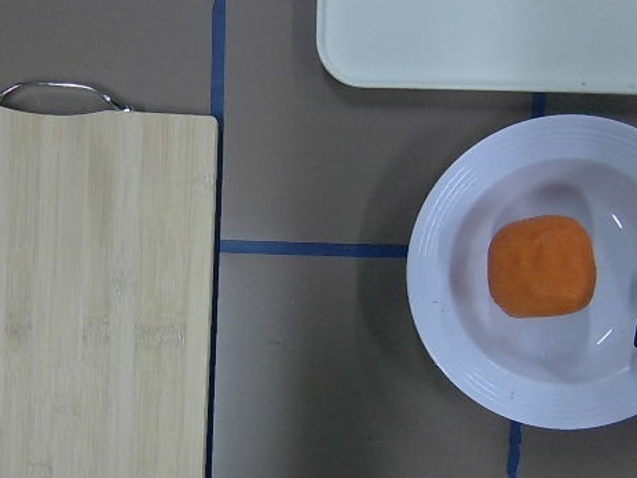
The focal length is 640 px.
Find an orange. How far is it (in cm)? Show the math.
Pixel: (542, 266)
Endpoints: (539, 217), (544, 316)
Size in pixels = √((544 − 539)² + (316 − 217)²) = 99 px
True size ≈ 7.0 cm
Depth = focal length × true size / size in pixels = 640 × 7.0 / 99 = 45.3 cm
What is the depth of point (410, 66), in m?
0.470
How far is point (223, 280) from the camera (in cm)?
48.2
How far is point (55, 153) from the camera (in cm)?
45.7
